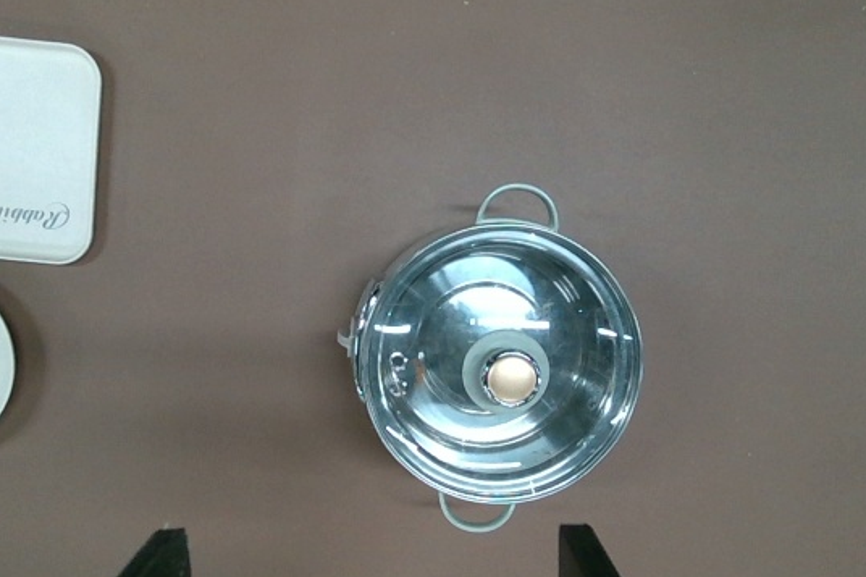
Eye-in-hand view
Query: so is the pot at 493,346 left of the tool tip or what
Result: nope
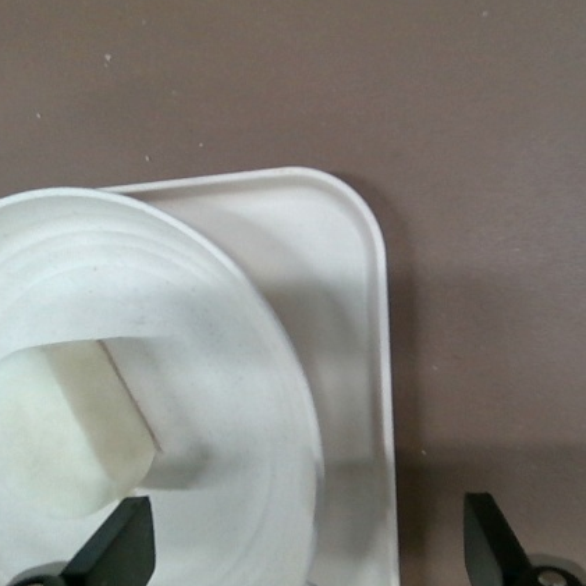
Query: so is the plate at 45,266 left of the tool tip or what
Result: yep
